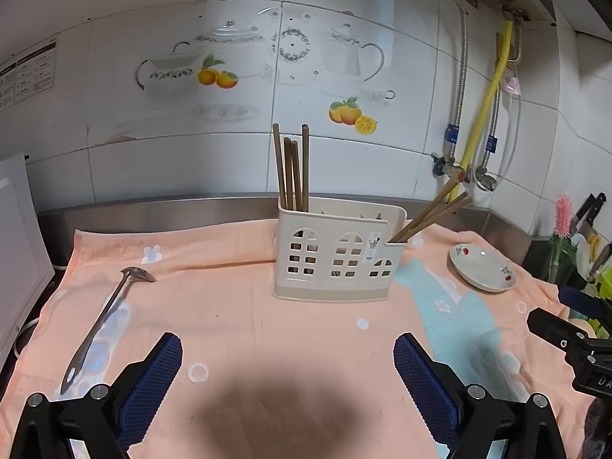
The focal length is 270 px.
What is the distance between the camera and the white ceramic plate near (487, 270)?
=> I'd say 504 millimetres.
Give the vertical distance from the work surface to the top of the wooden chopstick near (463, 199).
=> It reaches 201 millimetres.
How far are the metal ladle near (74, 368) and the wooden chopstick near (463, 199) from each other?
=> Estimated: 539 millimetres.
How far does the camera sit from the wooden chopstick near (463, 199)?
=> The depth is 282 millimetres.
